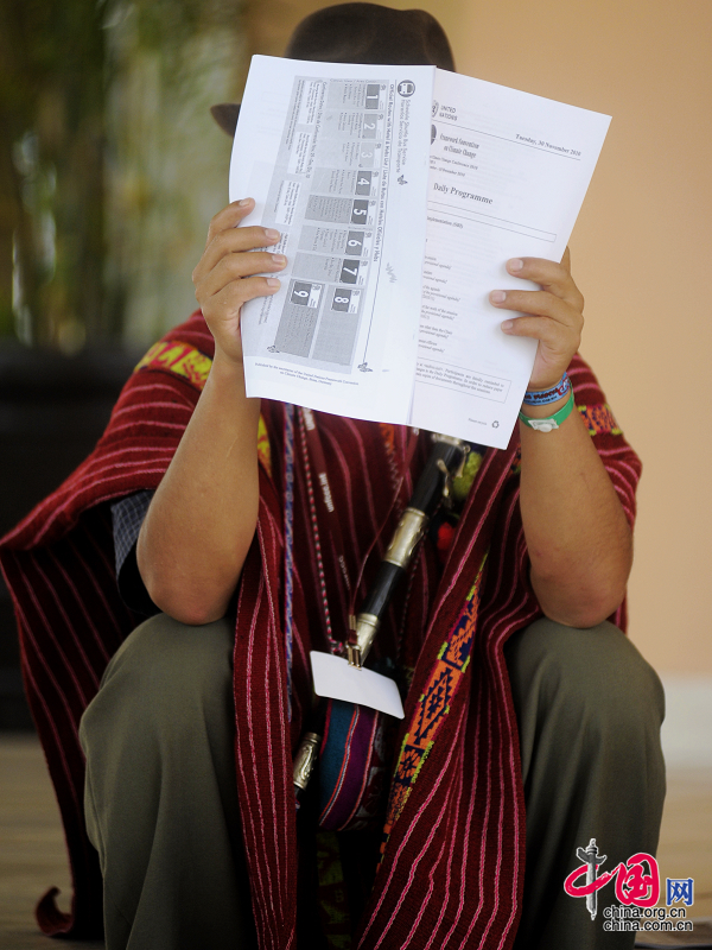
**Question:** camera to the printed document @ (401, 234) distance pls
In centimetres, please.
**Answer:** 104.9 centimetres.

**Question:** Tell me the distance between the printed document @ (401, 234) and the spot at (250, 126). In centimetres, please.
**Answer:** Straight line: 15.4 centimetres.

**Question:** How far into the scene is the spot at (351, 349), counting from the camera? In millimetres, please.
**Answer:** Looks like 1048 millimetres.

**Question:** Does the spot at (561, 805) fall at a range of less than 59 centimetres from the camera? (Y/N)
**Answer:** N

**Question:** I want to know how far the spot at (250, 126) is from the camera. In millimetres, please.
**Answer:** Estimated at 1059 millimetres.

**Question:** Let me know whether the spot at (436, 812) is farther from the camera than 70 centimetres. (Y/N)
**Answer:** Y

